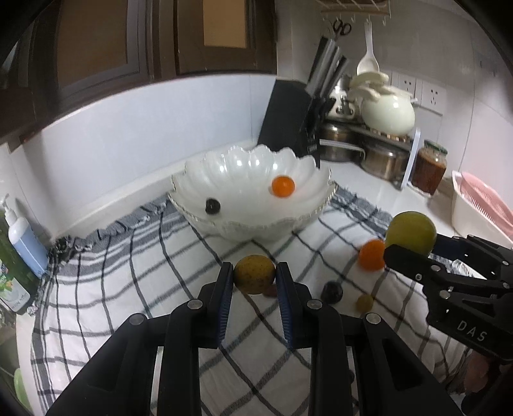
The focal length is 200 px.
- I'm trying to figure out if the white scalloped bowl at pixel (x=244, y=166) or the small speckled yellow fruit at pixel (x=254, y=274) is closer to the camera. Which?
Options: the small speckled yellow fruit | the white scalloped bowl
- the small speckled yellow fruit
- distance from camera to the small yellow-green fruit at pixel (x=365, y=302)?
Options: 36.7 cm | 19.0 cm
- 19.0 cm
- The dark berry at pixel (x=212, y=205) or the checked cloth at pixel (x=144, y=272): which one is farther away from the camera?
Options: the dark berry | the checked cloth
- the dark berry
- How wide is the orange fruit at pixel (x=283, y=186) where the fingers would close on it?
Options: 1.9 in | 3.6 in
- 1.9 in
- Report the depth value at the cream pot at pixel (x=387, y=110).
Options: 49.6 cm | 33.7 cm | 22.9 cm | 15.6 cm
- 33.7 cm
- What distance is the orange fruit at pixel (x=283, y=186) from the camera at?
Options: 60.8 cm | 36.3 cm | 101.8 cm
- 36.3 cm
